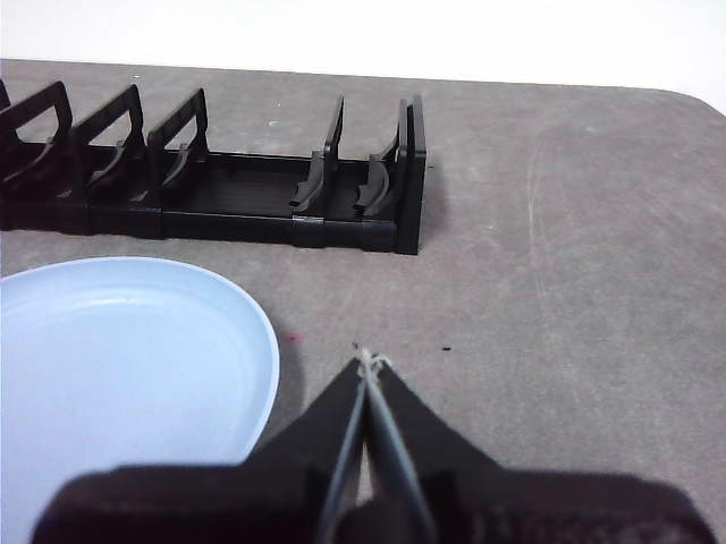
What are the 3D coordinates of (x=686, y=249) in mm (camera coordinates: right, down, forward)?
(238, -16, 390)

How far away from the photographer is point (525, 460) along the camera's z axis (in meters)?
0.240

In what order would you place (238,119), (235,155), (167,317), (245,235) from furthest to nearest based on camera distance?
(238,119)
(235,155)
(245,235)
(167,317)

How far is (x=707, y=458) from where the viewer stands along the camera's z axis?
0.802 ft

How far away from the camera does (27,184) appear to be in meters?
0.406

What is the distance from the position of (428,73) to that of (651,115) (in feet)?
0.952

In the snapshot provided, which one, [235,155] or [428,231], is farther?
[235,155]

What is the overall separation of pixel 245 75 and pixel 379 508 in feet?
2.284

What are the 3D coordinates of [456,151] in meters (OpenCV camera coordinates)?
(0.087, -0.123, 0.528)

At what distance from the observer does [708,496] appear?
229 mm

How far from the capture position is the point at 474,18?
0.668 meters

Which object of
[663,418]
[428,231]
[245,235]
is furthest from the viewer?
[428,231]

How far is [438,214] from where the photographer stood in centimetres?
42.2

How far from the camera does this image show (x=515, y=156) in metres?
0.519

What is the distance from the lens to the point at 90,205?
37.1 centimetres

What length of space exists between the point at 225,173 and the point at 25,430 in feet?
0.869

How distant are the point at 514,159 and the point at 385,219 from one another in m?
0.215

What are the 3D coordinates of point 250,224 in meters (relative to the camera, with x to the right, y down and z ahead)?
(-0.088, -0.033, 0.370)

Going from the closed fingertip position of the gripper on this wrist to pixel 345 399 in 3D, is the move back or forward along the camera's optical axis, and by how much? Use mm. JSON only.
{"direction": "back", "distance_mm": 20}

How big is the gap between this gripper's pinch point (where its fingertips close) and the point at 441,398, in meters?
0.154

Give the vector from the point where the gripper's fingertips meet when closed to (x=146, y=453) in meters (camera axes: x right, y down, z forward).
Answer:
(-0.103, 0.054, 0.111)

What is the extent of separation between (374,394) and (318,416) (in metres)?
0.016

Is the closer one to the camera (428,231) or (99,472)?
(99,472)

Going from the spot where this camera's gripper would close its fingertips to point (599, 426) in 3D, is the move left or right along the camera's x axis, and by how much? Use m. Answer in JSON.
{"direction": "right", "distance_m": 0.113}

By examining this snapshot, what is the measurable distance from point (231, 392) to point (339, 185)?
226 mm

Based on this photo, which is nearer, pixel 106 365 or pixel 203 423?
pixel 203 423

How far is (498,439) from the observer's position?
0.249m
